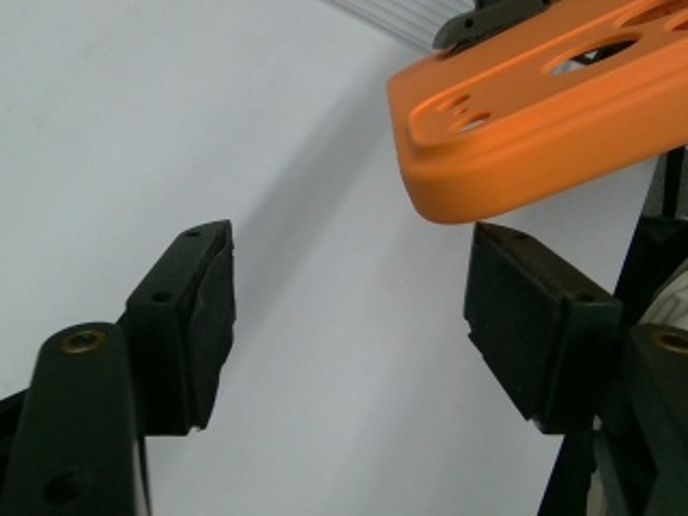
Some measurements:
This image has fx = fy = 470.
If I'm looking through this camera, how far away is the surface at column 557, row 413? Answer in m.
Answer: around 0.082m
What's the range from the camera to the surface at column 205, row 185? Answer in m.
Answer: around 0.275m
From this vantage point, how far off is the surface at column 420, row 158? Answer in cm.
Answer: around 8.9cm
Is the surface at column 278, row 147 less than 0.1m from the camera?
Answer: no
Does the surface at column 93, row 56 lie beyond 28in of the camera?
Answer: no
